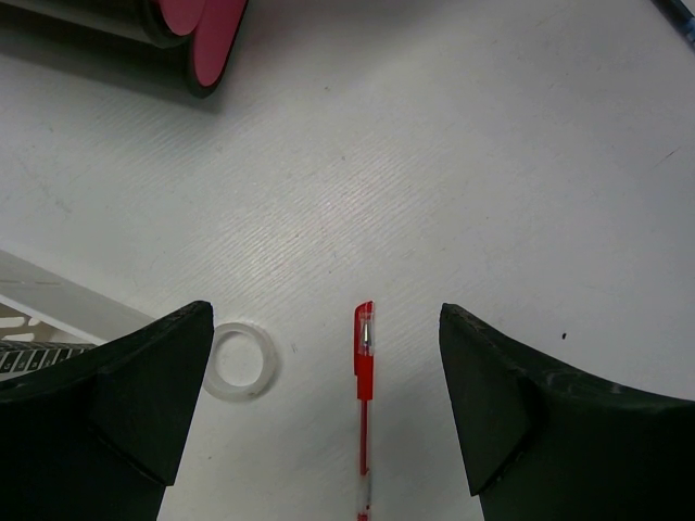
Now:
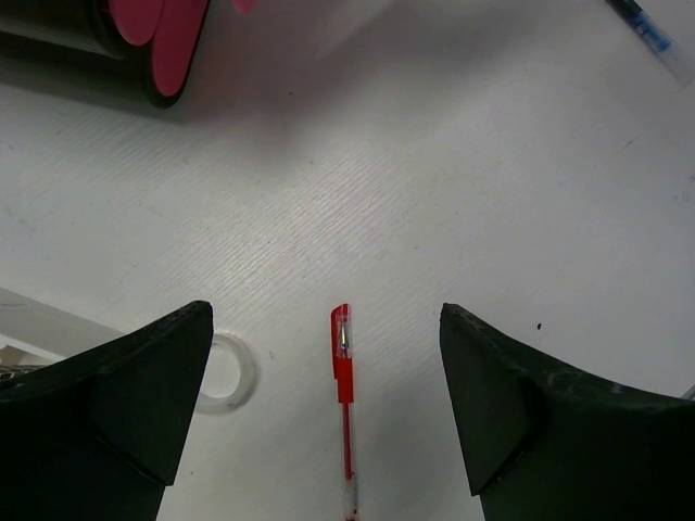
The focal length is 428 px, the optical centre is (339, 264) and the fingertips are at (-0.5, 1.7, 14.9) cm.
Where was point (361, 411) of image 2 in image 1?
[379, 409]
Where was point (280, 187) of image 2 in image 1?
[311, 181]
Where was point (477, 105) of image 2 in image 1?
[513, 109]
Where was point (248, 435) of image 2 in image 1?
[266, 425]
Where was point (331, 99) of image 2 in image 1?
[366, 95]
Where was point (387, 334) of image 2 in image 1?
[409, 334]
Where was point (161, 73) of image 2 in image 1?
[201, 63]
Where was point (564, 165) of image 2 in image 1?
[599, 175]
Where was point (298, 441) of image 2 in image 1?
[315, 434]
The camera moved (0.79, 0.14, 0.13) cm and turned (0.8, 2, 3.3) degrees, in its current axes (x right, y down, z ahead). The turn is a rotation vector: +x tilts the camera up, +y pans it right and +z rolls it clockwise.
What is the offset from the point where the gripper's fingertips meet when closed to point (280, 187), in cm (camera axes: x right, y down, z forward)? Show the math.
In image 1: (311, 181)
Lens distortion: small
Without the rotation = (311, 181) rotated by (-0.8, -2, -3.3) degrees = (291, 189)
Shift in x = 291 − 280 = 11 px
Pixels from centre = 291 − 339 = -48 px
Depth = (focal length × move right − pixels from centre × move ahead) ÷ shift = (428 × 0.79 − (-48) × 0.13) ÷ 11 = (338.12 − (-6.24)) ÷ 11 = 344.36 ÷ 11 = 31.3 cm
Right of the camera = (x − centre x) × depth ÷ focal length = (280 − 339) × 31.3 ÷ 428 = -4.3 cm
Down from the camera = (y − centre y) × depth ÷ focal length = (187 − 264) × 31.3 ÷ 428 = -5.6 cm
From the fingertips = (right, down, depth) − fingertips = (-4.3, -5.6, 31.3) − (-0.5, 1.7, 14.9) = (-3.8, -7.3, 16.4) cm
Between the fingers? no
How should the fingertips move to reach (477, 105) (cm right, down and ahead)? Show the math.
In image 1: (513, 109)
Lens distortion: small
Without the rotation = (513, 109) rotated by (-0.8, -2, -3.3) degrees = (486, 109)
Shift in x = 486 − 477 = 9 px, too small to triangulate
Depth ≈ 31.2 cm
Right of the camera = (x − centre x) × depth ÷ focal length = (477 − 339) × 31.2 ÷ 428 = 10.1 cm
Down from the camera = (y − centre y) × depth ÷ focal length = (105 − 264) × 31.2 ÷ 428 = -11.6 cm
From the fingertips = (right, down, depth) − fingertips = (10.1, -11.6, 31.2) − (-0.5, 1.7, 14.9) = (10.6, -13.3, 16.3) cm
Between the fingers? no
